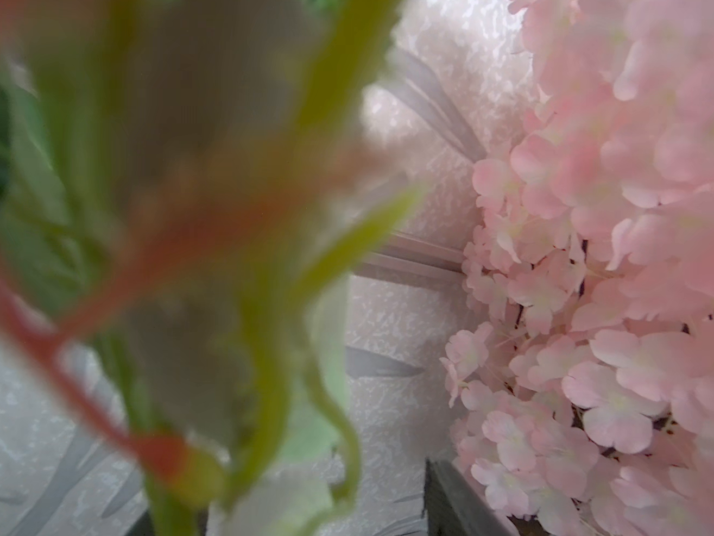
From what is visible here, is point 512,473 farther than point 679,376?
Yes

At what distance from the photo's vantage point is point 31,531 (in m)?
0.28

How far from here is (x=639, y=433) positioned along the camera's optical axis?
0.17m

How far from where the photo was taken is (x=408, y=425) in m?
0.49

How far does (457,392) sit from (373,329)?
0.12m

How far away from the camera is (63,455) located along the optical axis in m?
0.28

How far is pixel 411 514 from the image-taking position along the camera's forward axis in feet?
1.82

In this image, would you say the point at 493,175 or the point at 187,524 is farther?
the point at 493,175

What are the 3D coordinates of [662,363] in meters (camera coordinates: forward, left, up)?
(0.181, -0.136, -0.041)

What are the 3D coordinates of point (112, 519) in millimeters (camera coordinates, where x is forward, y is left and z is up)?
(315, 231, -222)

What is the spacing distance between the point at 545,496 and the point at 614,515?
34mm

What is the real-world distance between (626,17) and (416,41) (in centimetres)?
20.1

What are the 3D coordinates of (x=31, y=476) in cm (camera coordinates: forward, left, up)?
(26.8, 26.8, -16.0)

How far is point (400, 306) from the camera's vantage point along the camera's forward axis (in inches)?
16.22

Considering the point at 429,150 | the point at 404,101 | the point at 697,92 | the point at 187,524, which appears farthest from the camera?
the point at 429,150

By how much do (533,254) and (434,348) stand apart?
217mm

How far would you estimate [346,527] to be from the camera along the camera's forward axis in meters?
0.49

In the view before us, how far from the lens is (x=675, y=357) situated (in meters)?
0.18

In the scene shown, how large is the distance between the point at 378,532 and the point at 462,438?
312 millimetres

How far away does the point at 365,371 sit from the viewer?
0.42 meters

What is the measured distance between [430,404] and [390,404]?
6.7cm

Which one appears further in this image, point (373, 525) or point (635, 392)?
point (373, 525)

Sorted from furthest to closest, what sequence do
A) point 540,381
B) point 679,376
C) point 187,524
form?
1. point 540,381
2. point 679,376
3. point 187,524
